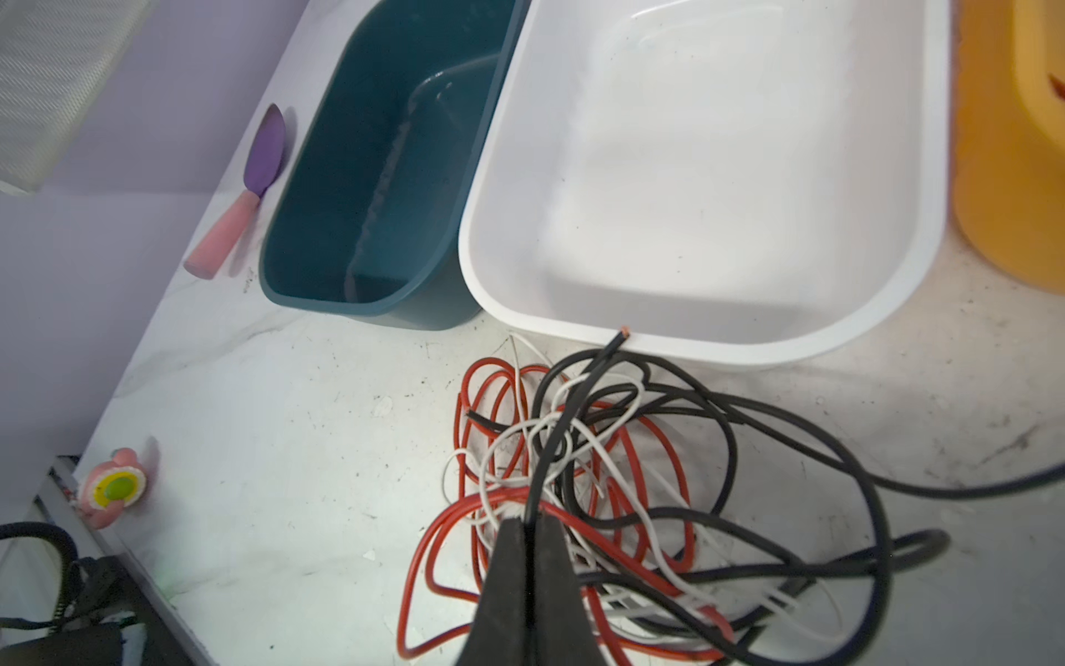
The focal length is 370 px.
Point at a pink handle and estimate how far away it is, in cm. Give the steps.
Pixel: (212, 251)
Opposite edges: (194, 275), (253, 193)
Size in pixels = √((253 - 194)² + (275 - 193)²) = 101 px
True size ≈ 10.3 cm
Depth = focal length · true size / size in pixels = 370 · 10.3 / 101 = 37.7 cm
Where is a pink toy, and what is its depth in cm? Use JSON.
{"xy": [116, 482], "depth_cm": 31.2}
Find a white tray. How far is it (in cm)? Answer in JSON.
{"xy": [708, 195], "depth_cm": 19.4}
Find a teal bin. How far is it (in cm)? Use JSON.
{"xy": [360, 248], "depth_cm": 30.1}
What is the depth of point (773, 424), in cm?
15.5
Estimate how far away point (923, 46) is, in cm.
11.4
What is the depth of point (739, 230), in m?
0.182
